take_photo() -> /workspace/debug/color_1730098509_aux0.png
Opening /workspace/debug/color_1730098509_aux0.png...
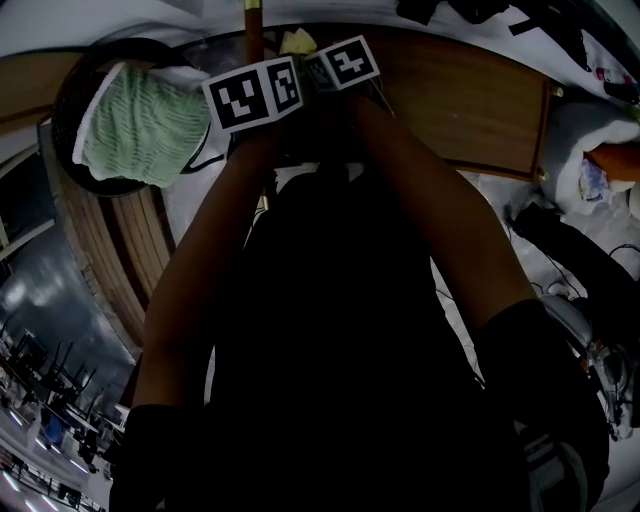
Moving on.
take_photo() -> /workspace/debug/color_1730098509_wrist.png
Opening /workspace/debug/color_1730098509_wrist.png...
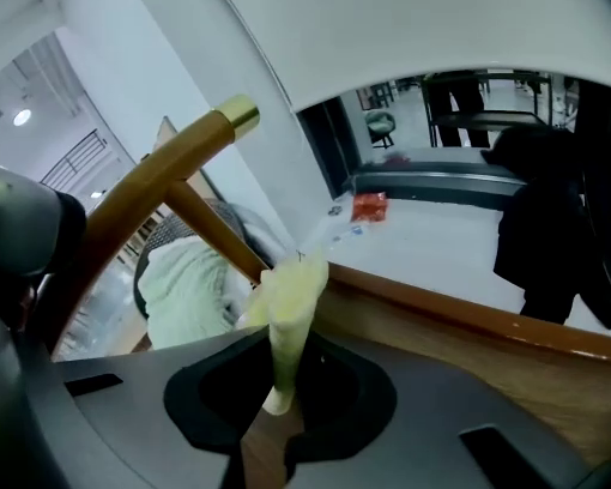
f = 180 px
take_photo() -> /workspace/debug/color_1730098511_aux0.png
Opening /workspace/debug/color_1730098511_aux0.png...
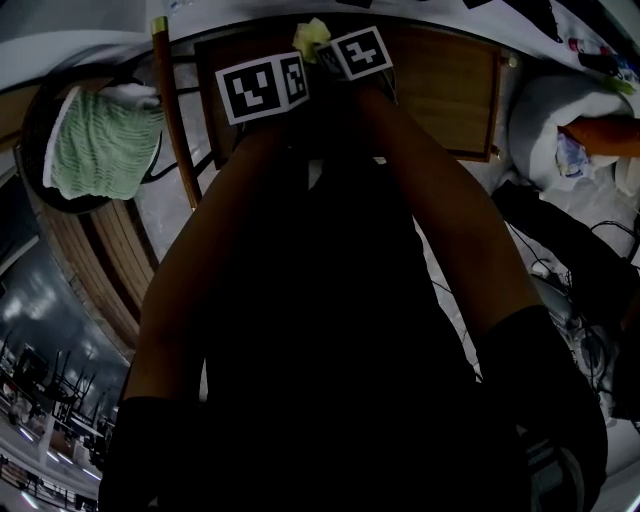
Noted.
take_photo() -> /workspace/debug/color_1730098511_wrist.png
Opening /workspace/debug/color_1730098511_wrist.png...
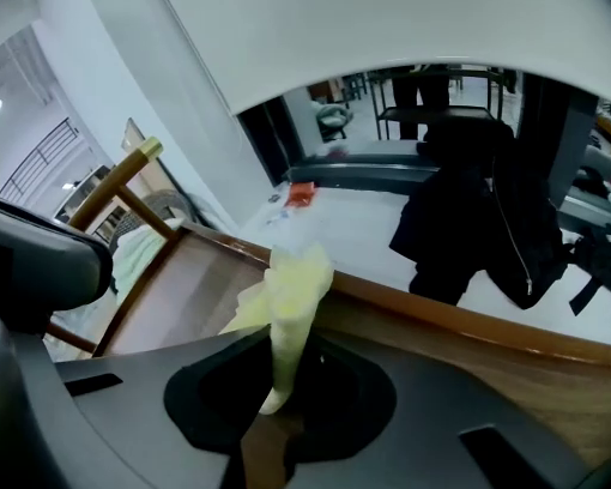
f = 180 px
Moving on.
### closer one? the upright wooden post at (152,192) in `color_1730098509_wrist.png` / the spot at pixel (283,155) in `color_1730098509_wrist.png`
The upright wooden post at (152,192) in `color_1730098509_wrist.png`

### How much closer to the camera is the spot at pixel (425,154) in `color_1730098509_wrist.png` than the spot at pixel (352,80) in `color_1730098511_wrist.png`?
2.538m

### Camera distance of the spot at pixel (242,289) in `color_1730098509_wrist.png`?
About 0.461m

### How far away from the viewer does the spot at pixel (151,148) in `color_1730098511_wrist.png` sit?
About 0.177m

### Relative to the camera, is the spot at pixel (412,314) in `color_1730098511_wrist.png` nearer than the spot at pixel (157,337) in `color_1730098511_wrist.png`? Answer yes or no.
Yes

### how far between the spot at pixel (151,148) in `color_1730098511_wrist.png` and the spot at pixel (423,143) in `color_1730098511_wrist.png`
About 0.865m

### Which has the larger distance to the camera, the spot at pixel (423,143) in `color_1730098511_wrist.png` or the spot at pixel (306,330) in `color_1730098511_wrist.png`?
The spot at pixel (423,143) in `color_1730098511_wrist.png`

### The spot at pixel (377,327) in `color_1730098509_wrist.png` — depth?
About 0.104m

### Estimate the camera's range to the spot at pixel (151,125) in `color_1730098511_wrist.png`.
About 0.400m

